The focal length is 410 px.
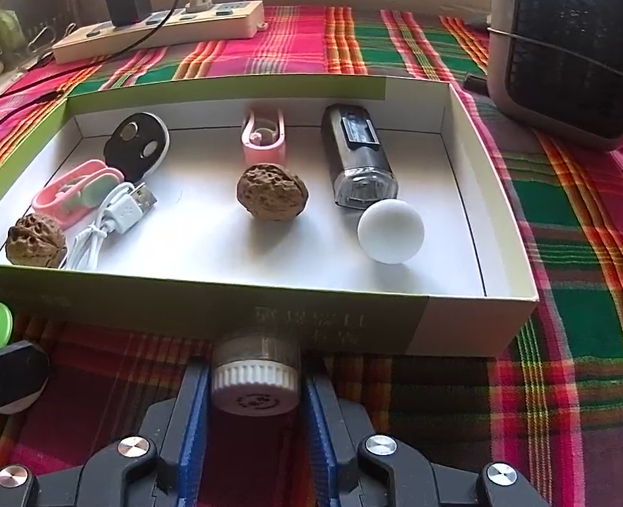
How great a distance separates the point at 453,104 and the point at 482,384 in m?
0.143

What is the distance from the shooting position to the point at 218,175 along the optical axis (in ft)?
0.667

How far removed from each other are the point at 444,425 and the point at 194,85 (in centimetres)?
21.1

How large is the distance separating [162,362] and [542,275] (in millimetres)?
162

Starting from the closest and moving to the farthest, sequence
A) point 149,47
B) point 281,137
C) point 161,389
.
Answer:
point 161,389
point 281,137
point 149,47

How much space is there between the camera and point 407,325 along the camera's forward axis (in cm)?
12.0

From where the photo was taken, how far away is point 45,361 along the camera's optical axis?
0.363 ft

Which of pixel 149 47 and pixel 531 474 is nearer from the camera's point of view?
pixel 531 474

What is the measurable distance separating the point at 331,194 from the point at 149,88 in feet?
0.423

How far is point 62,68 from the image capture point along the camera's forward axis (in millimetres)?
376

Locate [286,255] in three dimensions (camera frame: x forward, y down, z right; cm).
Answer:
(16.7, 0.1, -1.0)

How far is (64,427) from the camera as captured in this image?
0.376 feet

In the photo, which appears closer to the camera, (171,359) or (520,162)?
(171,359)

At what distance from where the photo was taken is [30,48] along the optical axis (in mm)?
433

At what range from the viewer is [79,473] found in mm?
64

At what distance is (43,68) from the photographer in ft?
1.282

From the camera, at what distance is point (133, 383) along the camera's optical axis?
12.8 centimetres

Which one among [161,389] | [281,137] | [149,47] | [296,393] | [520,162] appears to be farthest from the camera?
[149,47]

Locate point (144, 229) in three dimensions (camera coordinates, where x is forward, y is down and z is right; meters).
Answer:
(0.178, -0.012, -0.078)

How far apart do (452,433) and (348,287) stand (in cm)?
6.8

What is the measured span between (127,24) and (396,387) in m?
0.460

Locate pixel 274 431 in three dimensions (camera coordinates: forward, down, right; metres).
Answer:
(0.119, 0.056, -0.011)

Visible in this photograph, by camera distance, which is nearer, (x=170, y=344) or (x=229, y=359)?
(x=229, y=359)
